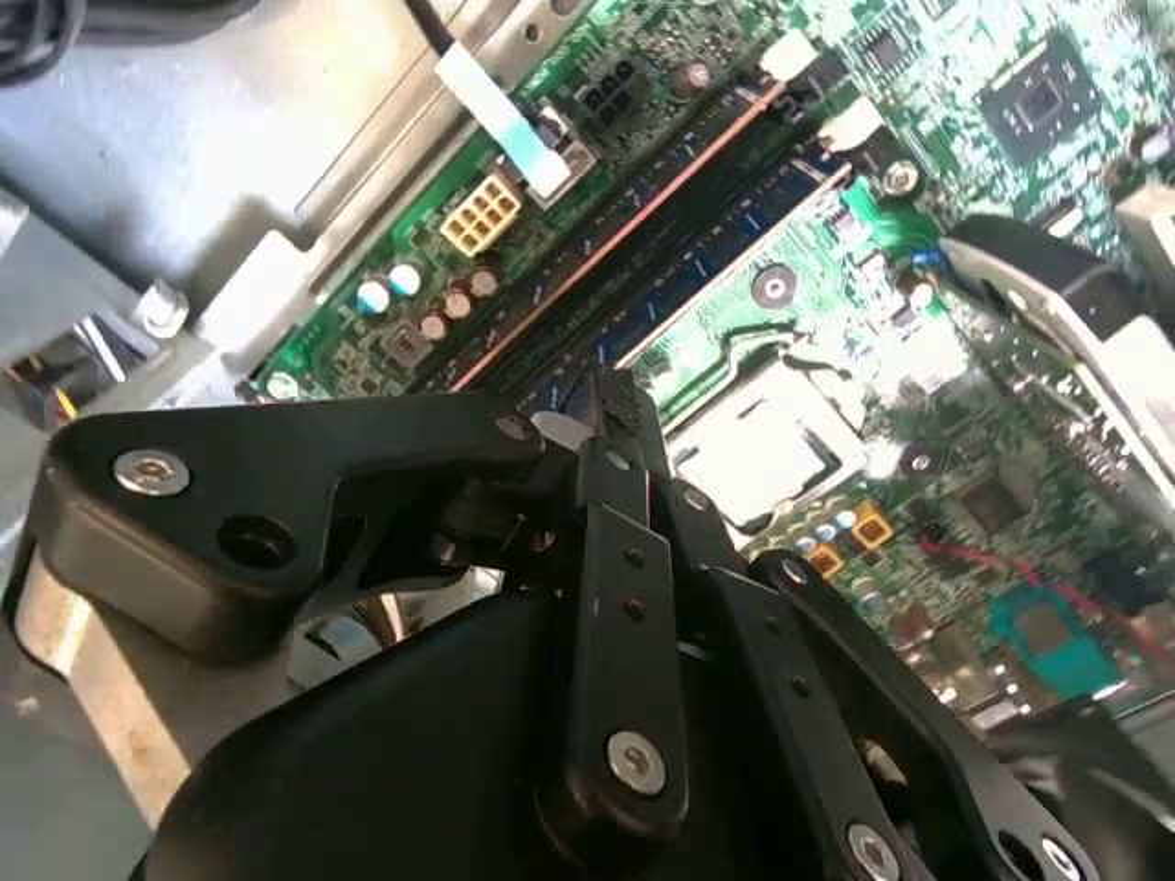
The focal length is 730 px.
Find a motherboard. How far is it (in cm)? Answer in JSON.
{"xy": [773, 156], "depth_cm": 17.2}
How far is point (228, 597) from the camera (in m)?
0.063
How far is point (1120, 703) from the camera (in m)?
0.218
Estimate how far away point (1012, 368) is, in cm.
17.2
